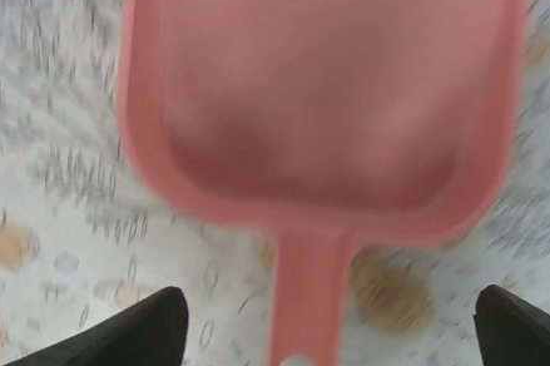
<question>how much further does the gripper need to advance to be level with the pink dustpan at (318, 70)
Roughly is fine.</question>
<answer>10 centimeters.</answer>
